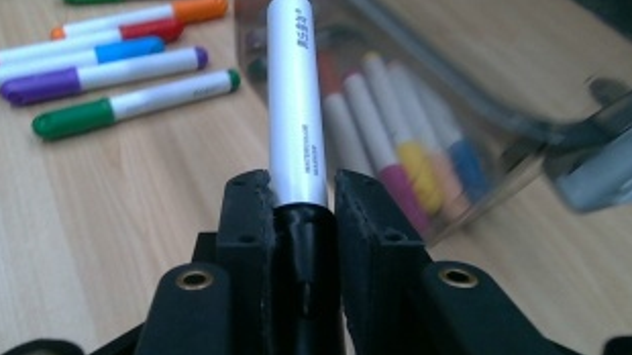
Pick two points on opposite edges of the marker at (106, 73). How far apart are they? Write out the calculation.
Physical size: about 13.3 cm
Edges: (3, 95), (206, 53)
Size in pixels = sqrt((206 - 3)^2 + (95 - 53)^2) = 207 px
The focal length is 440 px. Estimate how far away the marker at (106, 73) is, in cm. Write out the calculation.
Depth = focal length * physical size / size in pixels = 440 * 13.3 / 207 = 28.3 cm
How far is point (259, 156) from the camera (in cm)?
28.6
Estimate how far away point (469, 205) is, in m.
0.199
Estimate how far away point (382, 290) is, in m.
0.075
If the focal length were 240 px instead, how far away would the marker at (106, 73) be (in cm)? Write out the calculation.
Depth = focal length * physical size / size in pixels = 240 * 13.3 / 207 = 15.4 cm
